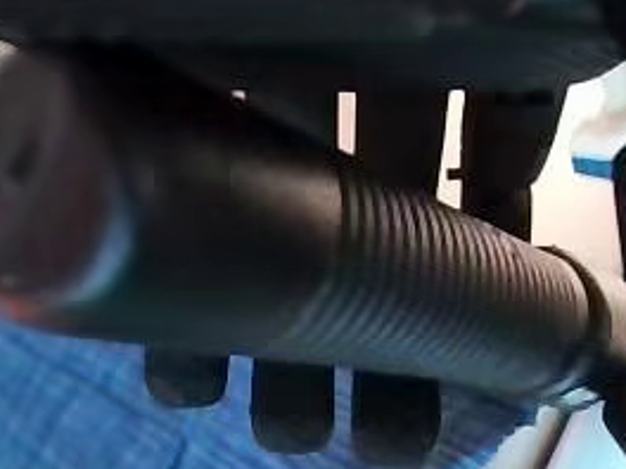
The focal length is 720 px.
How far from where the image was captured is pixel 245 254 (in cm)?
7.1

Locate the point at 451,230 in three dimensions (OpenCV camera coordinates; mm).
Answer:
(18, 0, 93)

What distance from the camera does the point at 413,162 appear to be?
0.410ft

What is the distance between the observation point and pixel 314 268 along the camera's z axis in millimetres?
77

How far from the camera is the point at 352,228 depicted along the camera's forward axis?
0.265ft

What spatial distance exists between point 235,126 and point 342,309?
23mm

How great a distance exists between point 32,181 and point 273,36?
26 mm

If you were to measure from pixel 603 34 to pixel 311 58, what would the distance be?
2.9 centimetres

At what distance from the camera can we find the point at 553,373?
0.107 m

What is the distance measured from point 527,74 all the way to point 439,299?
2.8cm

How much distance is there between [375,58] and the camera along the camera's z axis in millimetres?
78

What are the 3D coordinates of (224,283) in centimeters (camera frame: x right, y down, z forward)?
(-0.9, 0.5, 7.1)

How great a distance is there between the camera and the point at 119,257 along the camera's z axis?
0.064 metres

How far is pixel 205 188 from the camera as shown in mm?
68

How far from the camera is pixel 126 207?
0.064m

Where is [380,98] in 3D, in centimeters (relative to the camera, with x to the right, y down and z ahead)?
(1.1, -2.2, 11.9)

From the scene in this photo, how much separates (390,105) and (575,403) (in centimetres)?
5.8
